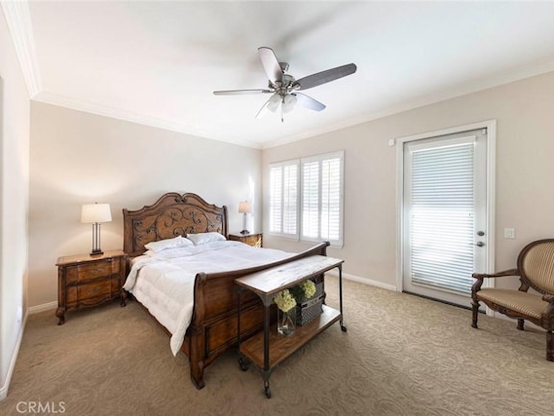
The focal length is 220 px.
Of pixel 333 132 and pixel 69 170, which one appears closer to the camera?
pixel 69 170

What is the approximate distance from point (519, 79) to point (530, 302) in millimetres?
2416

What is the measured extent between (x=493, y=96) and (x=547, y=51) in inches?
21.1

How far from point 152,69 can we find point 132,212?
2064 millimetres

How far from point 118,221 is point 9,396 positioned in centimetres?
225

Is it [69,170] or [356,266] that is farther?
[356,266]

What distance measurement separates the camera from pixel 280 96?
238cm

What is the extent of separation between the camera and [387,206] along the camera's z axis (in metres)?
3.65

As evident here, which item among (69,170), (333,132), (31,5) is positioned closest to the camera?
(31,5)

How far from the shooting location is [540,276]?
2.44 metres

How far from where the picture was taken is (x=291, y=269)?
2190 millimetres

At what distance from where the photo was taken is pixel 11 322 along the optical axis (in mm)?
1809

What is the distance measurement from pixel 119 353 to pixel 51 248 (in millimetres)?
1893

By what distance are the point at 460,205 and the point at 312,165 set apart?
2446mm

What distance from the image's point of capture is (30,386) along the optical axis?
1655 millimetres

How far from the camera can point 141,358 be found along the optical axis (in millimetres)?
2013

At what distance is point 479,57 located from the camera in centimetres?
240

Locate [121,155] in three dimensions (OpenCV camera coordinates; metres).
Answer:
(-2.45, -0.82, 3.44)

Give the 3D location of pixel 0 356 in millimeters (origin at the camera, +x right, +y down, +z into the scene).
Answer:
(-1993, 1063, 1546)

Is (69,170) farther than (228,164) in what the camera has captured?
No

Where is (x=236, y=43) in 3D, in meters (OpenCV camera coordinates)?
(-0.39, -1.52, 2.07)

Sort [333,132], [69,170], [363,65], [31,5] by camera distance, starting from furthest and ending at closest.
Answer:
[333,132], [69,170], [363,65], [31,5]

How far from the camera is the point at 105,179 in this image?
3.29 meters
